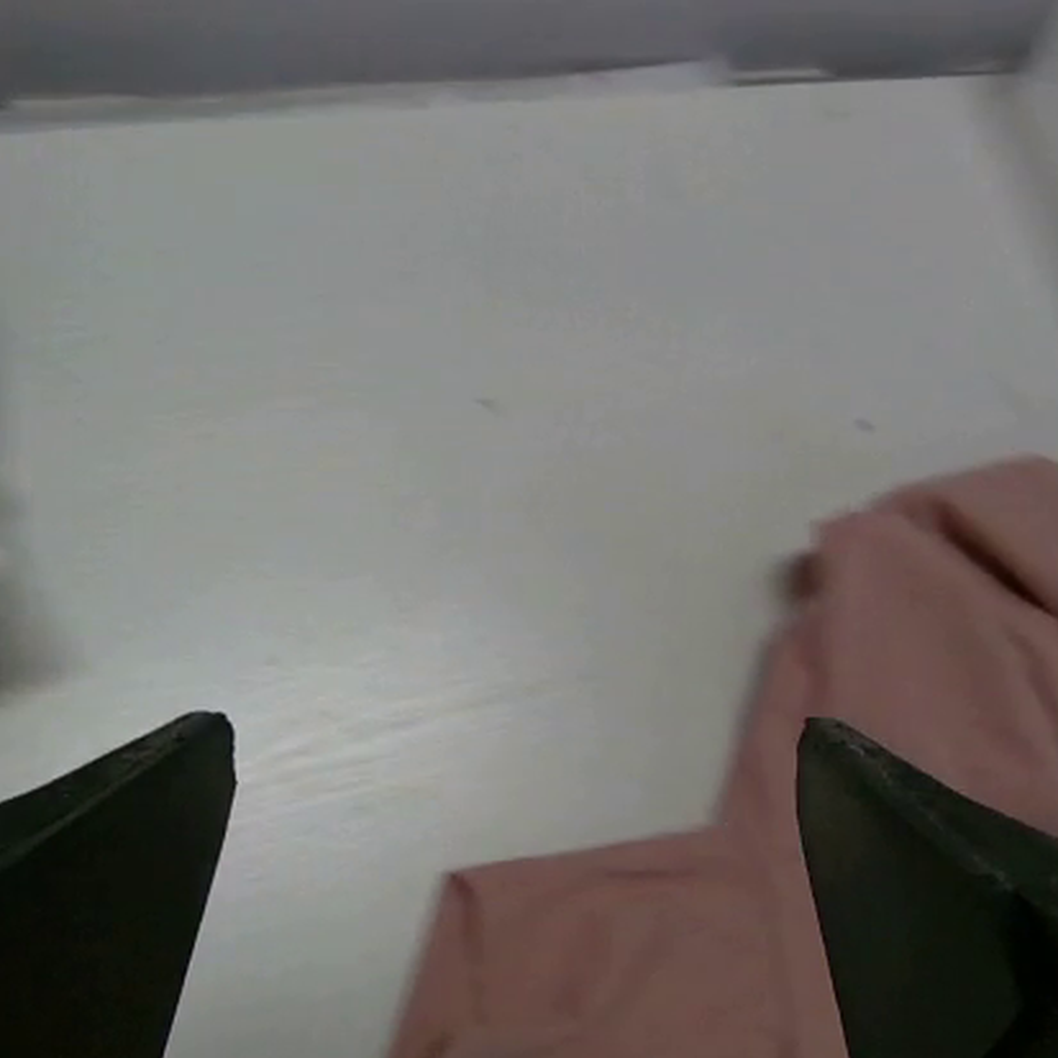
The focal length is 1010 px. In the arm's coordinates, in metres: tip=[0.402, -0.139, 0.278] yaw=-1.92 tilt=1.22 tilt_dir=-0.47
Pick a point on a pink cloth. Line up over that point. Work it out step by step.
Pink cloth: pixel (618, 1051)
Going straight down, the gripper lands at: (319, 871)
Gap right in the image ≈ 0.120 m
Gap up in the image ≈ -0.067 m
Image right, in the arm's axes = (cos(yaw), sin(yaw)) = (cos(-1.92), sin(-1.92)) = (-0.342, -0.940)
Image up, in the arm's axes = (-sin(yaw), cos(yaw)) = (0.940, -0.342)
Move = gap right × image right + gap up × image up = 0.120 × (-0.342, -0.940) + (-0.067) × (0.940, -0.342) = (-0.104, -0.090) m
New position = tip + move = (0.402, -0.139) + (-0.104, -0.090) = (0.298, -0.229) m
Distance to move = √((-0.104)² + (-0.090)²) = 0.138 m
Already lined up (within 0.02 m)? 0.138 ≥ 0.02, so no
